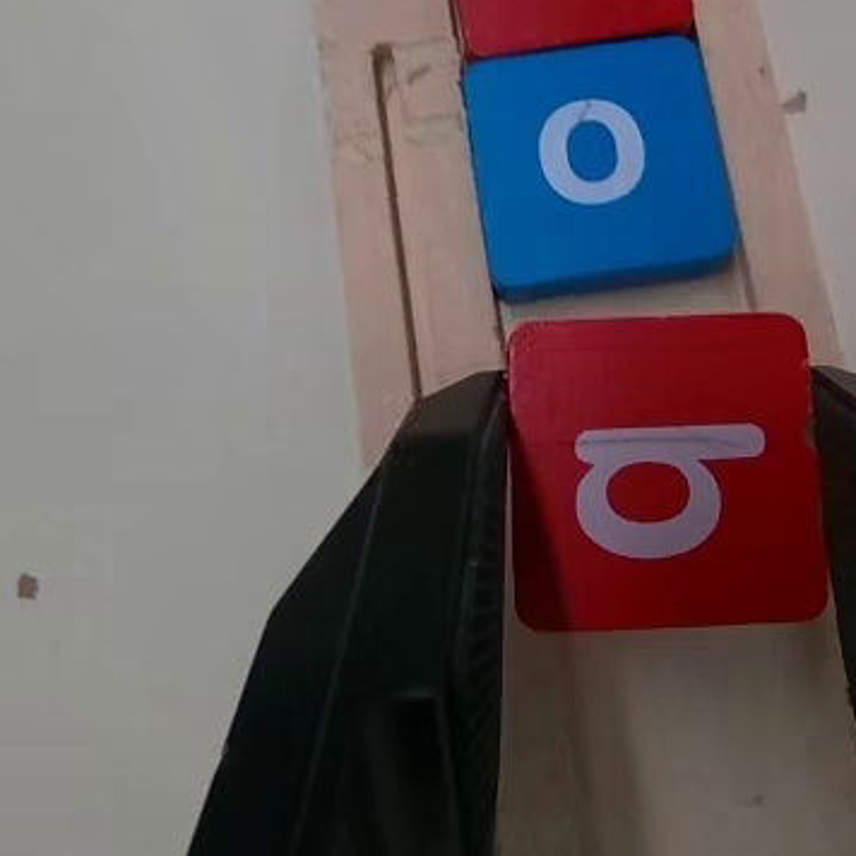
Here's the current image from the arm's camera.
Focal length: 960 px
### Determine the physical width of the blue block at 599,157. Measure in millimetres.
31

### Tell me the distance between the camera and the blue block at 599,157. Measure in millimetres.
118

